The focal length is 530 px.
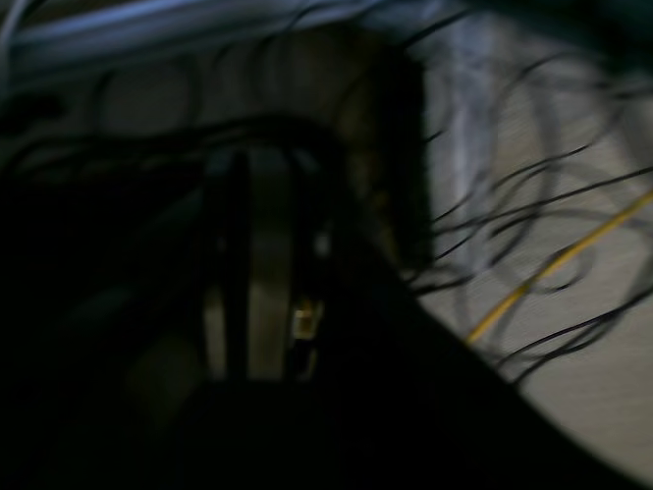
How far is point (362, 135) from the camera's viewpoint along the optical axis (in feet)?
2.122

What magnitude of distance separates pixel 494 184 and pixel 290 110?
0.836 feet

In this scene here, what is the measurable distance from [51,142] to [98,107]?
0.081m

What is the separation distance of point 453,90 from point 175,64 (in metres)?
0.310

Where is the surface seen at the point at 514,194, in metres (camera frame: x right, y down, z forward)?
(0.218, -0.061, 0.664)

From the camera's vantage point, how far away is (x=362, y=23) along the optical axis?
1.855 feet

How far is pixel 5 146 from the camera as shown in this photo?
622mm

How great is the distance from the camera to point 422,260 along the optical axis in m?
0.678

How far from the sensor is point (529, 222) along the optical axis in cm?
68.4

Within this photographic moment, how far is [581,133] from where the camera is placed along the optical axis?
2.070 ft

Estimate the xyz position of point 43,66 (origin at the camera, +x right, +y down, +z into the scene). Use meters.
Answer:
(-0.315, -0.199, 0.550)

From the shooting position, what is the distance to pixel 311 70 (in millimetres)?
603

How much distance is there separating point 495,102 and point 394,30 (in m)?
0.139

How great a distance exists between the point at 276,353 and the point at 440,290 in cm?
62.9

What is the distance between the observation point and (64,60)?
0.550 meters

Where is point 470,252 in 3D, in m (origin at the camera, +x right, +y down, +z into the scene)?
(0.173, 0.008, 0.685)

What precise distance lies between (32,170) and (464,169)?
532mm

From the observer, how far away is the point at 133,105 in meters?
0.610
